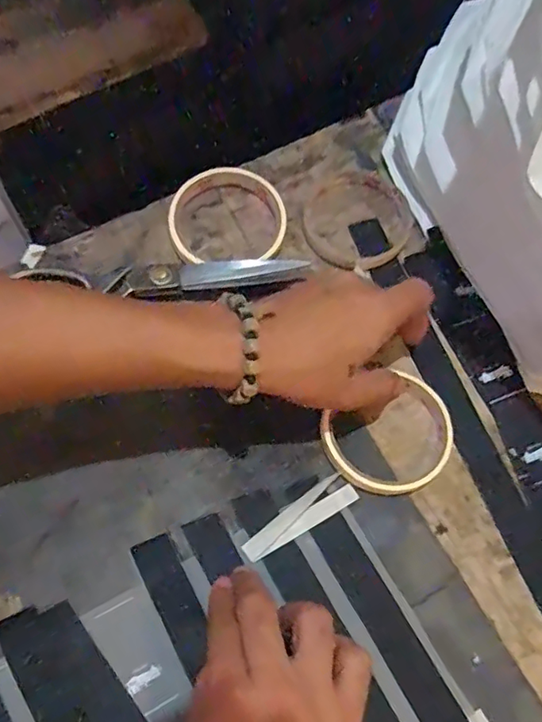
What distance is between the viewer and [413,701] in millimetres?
310

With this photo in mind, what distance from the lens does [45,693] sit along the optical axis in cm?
28.3

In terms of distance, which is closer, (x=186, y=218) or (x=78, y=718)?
(x=78, y=718)

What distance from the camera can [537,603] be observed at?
341mm

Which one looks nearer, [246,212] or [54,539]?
[54,539]

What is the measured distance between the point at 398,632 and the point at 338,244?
0.287 meters

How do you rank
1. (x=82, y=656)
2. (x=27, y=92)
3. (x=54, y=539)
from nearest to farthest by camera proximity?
(x=82, y=656)
(x=54, y=539)
(x=27, y=92)

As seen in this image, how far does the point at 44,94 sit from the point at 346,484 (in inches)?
14.97

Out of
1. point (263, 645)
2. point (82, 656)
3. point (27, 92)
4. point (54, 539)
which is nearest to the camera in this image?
point (263, 645)

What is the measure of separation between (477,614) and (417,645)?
1.72 inches

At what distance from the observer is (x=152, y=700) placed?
290mm

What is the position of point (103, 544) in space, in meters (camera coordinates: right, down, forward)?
(-0.108, 0.118, 0.330)

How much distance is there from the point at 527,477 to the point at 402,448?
0.278 ft

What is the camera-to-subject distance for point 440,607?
13.00 inches

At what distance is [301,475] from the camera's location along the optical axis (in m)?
0.362

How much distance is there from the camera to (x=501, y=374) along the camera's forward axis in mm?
401

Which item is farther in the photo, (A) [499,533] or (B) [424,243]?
(B) [424,243]

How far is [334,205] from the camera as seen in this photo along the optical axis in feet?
1.503

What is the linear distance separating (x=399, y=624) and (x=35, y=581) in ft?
0.750

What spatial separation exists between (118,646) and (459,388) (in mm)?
293

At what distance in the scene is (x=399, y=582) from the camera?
1.105ft

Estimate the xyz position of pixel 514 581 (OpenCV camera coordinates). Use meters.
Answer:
(0.156, 0.142, 0.345)

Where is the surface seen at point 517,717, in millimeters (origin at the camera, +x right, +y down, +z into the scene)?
(147, 213, 311)
